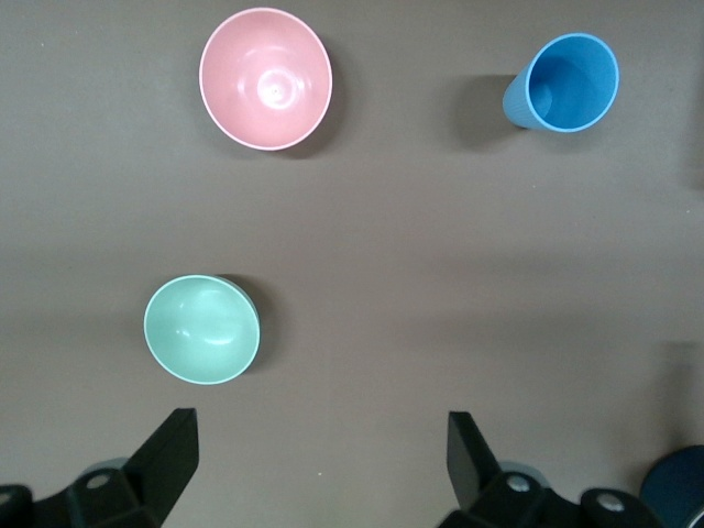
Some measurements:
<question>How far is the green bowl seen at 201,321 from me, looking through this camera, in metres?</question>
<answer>Roughly 0.540 metres.</answer>
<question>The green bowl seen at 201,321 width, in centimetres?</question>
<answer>My estimate is 13.3 centimetres.</answer>
